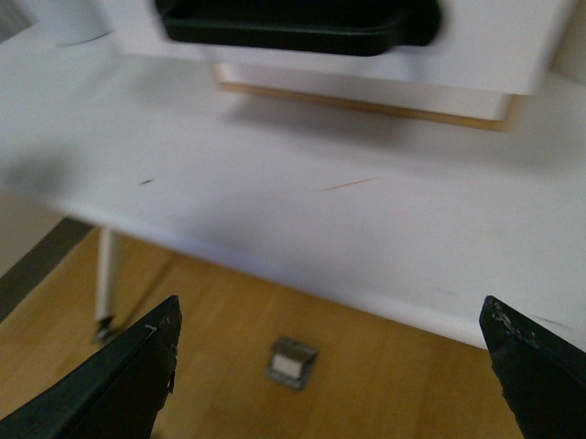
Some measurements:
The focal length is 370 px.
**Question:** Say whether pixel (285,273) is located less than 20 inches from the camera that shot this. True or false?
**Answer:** True

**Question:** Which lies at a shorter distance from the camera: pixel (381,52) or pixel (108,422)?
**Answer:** Pixel (108,422)

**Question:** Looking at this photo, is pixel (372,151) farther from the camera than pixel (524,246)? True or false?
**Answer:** True

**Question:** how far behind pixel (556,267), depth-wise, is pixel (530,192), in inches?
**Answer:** 1.7 inches

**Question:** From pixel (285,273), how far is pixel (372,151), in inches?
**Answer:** 6.2 inches

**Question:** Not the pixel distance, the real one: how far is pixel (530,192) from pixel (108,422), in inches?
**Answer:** 13.4 inches

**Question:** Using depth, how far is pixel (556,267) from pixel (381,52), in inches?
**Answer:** 7.9 inches

